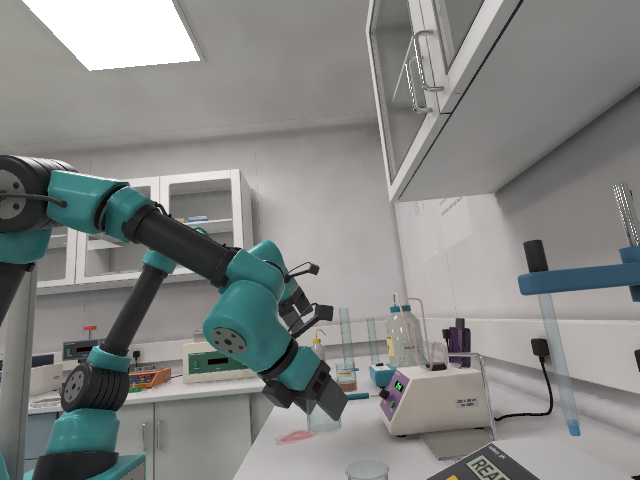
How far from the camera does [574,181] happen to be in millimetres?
766

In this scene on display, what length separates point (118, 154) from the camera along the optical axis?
2.629 m

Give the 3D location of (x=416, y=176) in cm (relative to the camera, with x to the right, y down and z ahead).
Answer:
(24.3, -16.0, 90.6)

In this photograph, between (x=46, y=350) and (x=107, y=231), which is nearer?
(x=107, y=231)

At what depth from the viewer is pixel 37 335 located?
7.769 feet

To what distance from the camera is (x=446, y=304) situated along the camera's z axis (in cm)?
164.2

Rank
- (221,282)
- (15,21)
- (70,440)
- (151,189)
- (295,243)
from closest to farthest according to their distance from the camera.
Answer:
1. (221,282)
2. (70,440)
3. (15,21)
4. (151,189)
5. (295,243)

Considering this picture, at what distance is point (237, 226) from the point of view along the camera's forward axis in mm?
2167

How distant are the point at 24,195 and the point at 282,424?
2.577 ft

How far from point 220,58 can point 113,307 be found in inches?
67.71

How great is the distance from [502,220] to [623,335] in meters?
0.503

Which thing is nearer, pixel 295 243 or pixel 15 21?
pixel 15 21

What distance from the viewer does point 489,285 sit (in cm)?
120.2

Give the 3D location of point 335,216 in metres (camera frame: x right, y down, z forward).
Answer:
(0.108, -0.164, 2.507)

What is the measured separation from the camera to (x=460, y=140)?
2.394 feet

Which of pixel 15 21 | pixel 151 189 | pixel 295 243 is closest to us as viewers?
pixel 15 21

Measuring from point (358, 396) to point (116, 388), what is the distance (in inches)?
28.02

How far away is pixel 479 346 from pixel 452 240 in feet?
1.466

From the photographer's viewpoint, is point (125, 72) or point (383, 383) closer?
point (383, 383)

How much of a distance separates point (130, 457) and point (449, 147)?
3.725 feet

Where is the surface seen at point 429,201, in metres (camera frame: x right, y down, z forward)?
(0.531, -0.187, 1.744)

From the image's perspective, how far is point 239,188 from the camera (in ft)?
7.275

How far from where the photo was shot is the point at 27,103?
2066mm
